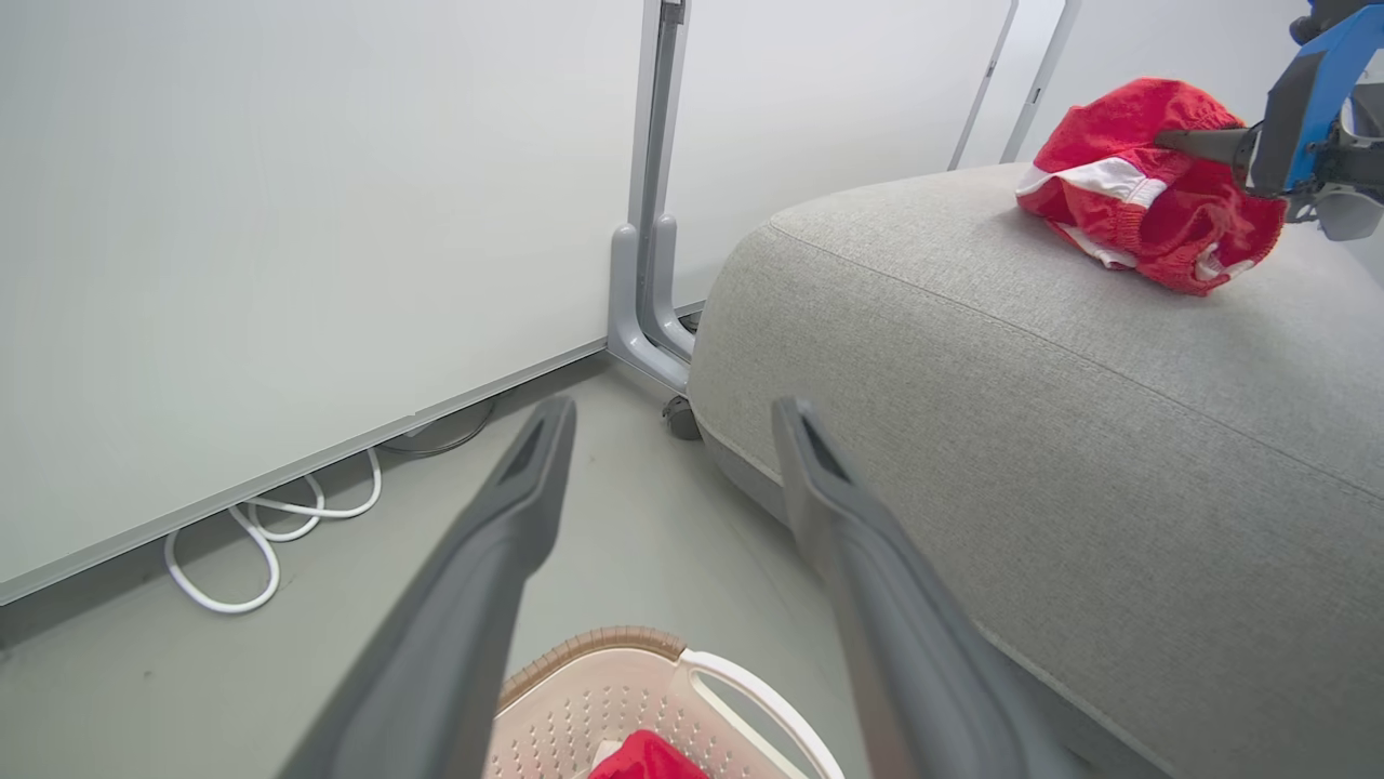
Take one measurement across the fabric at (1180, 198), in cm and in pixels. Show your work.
Real size ≈ 16.4 cm
Edge pixels: (1066, 115), (1262, 259)
Apparent size = √((1262 - 1066)² + (259 - 115)²) = 243 px
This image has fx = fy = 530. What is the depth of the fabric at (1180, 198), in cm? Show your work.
Depth = focal length × real size / apparent size = 530 × 16.4 / 243 = 35.8 cm
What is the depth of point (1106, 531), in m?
0.31
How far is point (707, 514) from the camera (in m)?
0.62
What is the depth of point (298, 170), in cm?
39.4
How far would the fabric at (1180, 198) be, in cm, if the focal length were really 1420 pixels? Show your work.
Depth = focal length × real size / apparent size = 1420 × 16.4 / 243 = 95.8 cm
